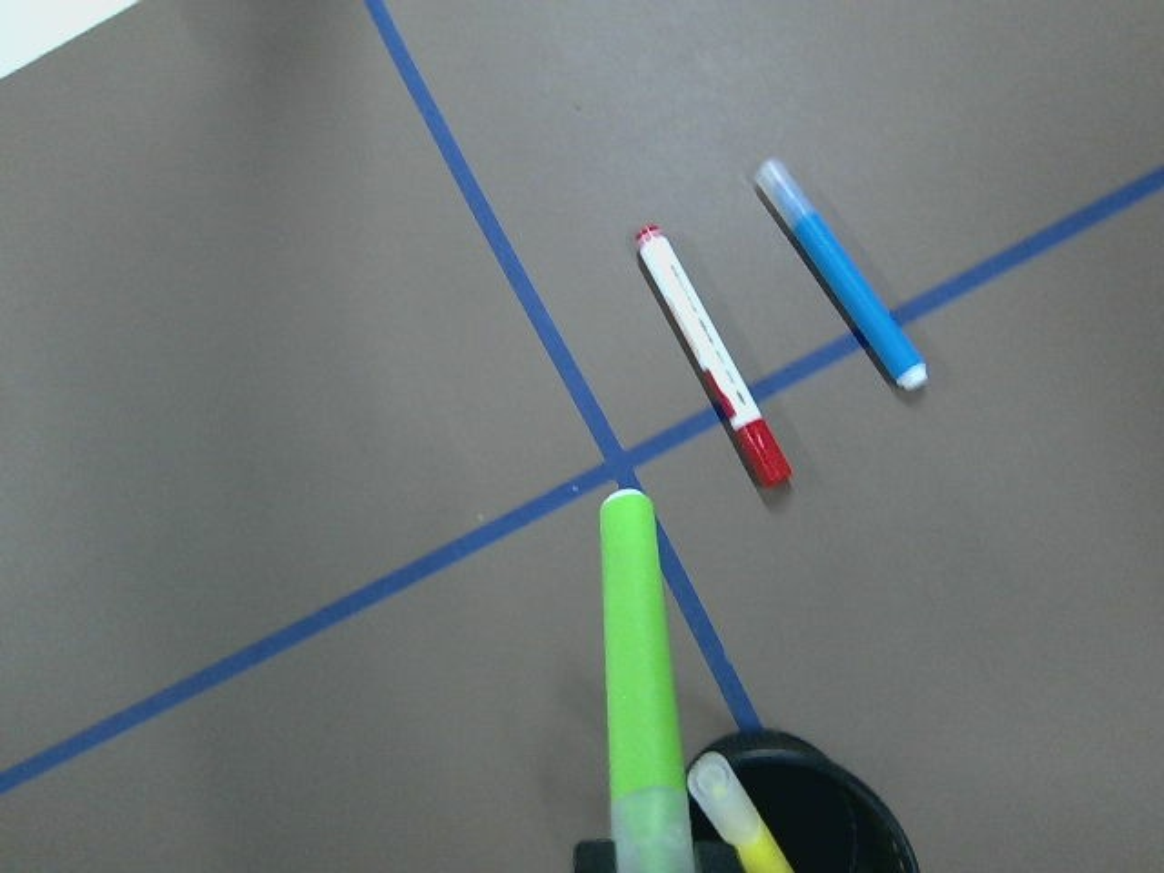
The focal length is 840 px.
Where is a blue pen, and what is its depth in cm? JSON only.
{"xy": [866, 310], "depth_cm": 40.8}
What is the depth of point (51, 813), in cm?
42.2
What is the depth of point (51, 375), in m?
0.480
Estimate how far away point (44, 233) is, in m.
0.502
